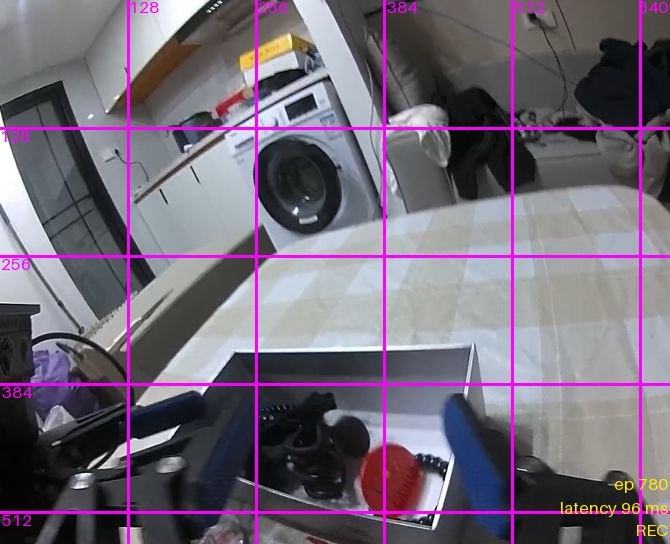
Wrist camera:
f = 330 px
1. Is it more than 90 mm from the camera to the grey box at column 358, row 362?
Yep
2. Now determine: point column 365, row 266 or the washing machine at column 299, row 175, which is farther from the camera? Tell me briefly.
It would be the washing machine at column 299, row 175.
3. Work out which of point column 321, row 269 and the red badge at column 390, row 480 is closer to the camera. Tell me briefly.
The red badge at column 390, row 480, by the look of it.
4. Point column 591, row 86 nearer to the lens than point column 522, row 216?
Nope
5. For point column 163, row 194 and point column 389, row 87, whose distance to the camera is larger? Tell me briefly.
That's point column 163, row 194.
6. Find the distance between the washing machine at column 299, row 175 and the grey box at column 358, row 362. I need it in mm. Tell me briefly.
The distance is about 1426 mm.
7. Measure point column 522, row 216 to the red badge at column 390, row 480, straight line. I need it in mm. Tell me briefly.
My estimate is 374 mm.
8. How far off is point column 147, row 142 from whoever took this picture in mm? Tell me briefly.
Its depth is about 2205 mm.
